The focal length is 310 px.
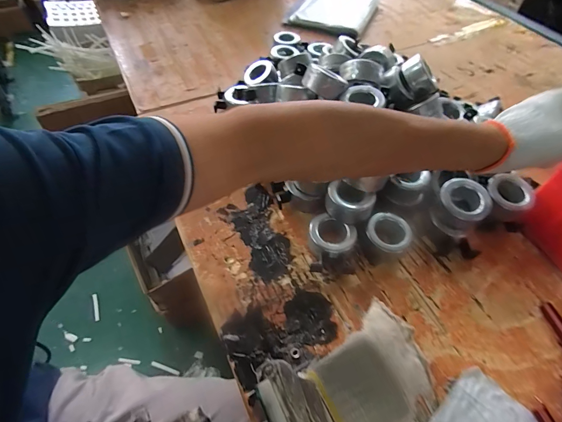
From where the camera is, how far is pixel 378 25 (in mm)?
981

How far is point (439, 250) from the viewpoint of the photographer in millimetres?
463

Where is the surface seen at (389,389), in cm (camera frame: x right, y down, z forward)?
(9.3, 15.2, 26.3)

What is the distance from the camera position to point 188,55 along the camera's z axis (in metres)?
0.810

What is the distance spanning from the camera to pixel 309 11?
98.0 cm

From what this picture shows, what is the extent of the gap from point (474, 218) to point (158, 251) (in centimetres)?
91.8

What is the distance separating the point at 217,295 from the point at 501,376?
0.375 metres

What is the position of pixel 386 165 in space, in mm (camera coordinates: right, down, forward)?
(102, -44, 292)

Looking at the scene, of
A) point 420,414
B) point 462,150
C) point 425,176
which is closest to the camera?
point 462,150

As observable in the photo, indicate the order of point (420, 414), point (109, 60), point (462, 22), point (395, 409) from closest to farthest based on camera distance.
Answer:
point (395, 409), point (420, 414), point (462, 22), point (109, 60)

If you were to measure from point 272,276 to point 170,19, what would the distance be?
3.050 feet

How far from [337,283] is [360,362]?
0.543 feet

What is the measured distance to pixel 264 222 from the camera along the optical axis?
1.618 ft

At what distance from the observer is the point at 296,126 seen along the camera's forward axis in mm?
253

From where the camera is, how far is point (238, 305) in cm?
42.0

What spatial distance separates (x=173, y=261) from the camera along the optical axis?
1012 millimetres

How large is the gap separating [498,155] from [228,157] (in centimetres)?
26.6

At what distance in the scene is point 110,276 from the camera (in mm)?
1239

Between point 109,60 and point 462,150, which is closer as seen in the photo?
point 462,150

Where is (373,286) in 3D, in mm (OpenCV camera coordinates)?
(133, 108, 436)

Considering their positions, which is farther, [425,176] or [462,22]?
[462,22]

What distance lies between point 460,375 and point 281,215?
320mm

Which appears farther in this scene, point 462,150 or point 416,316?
point 416,316
